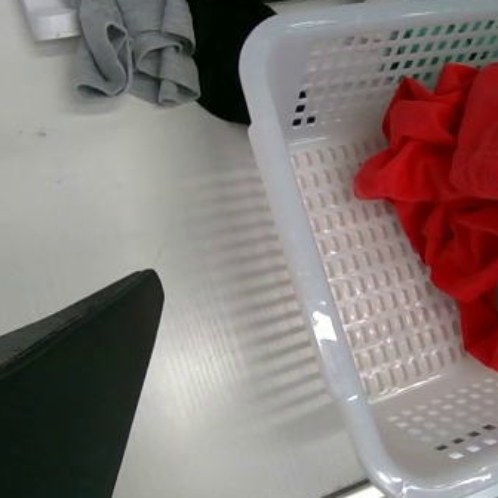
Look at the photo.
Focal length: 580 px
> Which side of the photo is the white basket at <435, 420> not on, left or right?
left
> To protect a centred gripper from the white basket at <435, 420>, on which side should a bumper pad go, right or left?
right
